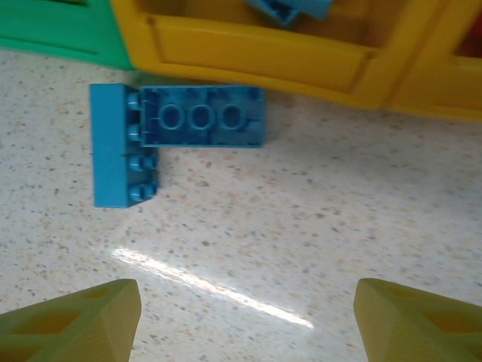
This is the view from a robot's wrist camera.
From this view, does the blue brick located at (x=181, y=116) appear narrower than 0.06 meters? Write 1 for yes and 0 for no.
1
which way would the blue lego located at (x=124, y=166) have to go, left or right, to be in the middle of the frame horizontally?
Right.
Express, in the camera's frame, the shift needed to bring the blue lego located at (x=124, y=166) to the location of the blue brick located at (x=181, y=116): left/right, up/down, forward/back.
Right by 0.029 meters, then up by 0.026 meters, then forward by 0.002 meters.
